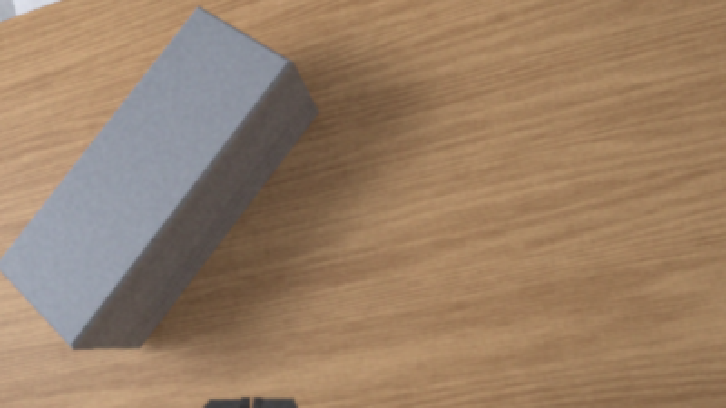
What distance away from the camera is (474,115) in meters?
0.209

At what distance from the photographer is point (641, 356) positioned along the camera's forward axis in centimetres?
18.1

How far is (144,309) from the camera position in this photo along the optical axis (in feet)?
0.607

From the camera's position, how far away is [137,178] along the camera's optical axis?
0.564 feet

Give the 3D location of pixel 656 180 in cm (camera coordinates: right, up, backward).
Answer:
(9.9, 0.8, -19.4)

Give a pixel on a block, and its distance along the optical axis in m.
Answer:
[160, 185], 0.170 m

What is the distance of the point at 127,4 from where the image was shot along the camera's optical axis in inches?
9.75

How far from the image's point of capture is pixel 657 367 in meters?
0.179

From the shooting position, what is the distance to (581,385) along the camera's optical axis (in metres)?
0.180

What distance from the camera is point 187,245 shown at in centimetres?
18.6
